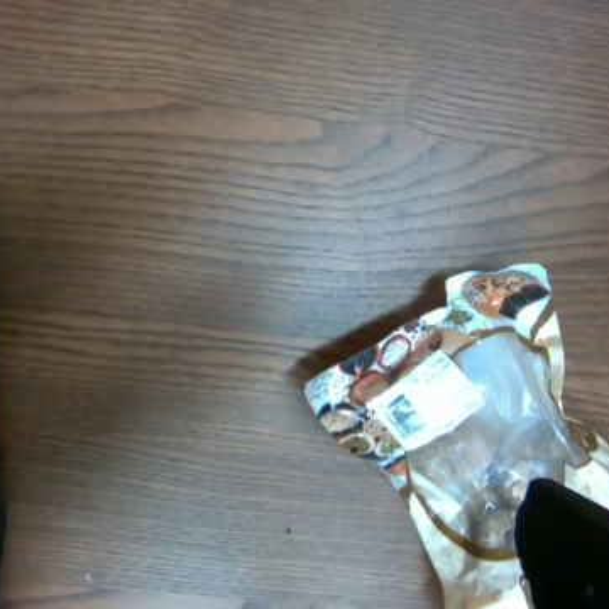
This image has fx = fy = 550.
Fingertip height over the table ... 222 mm.
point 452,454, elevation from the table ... 31 mm.
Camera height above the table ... 313 mm.
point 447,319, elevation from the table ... 17 mm.
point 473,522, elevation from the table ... 23 mm.
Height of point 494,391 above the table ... 33 mm.
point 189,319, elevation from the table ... 0 mm.
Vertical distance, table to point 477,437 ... 33 mm.
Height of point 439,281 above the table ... 0 mm.
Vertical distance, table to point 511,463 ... 32 mm.
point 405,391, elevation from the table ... 32 mm.
